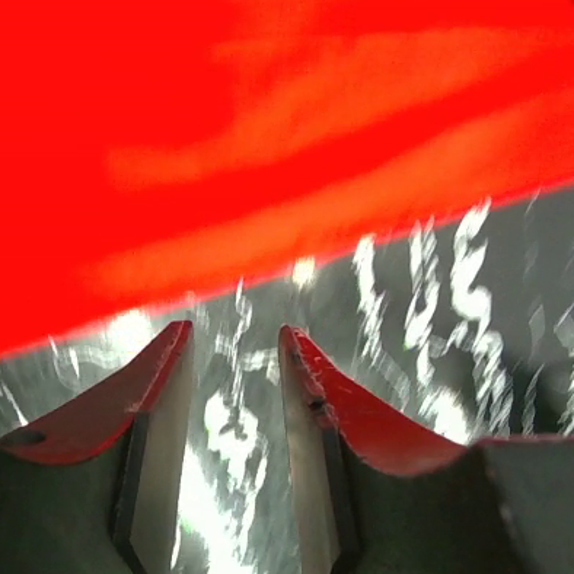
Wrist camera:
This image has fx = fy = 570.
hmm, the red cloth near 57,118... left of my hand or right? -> Pretty sure it's left.
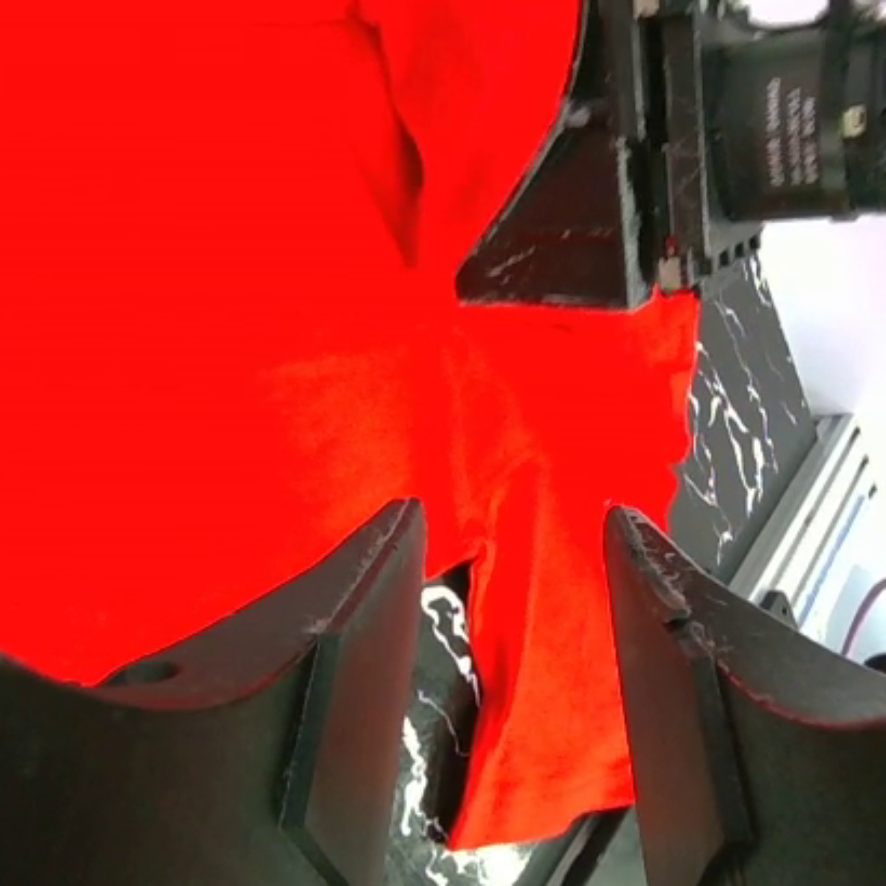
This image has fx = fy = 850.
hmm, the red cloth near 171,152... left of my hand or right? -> Pretty sure it's left.
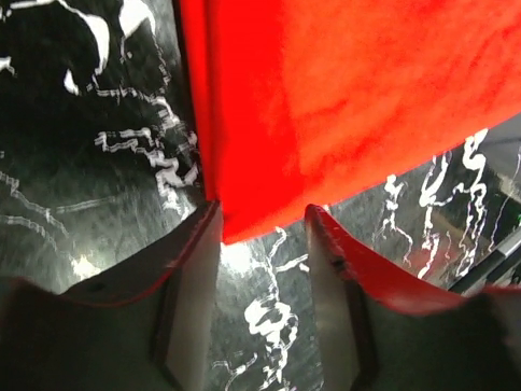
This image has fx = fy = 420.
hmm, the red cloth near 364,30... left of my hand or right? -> Pretty sure it's right.
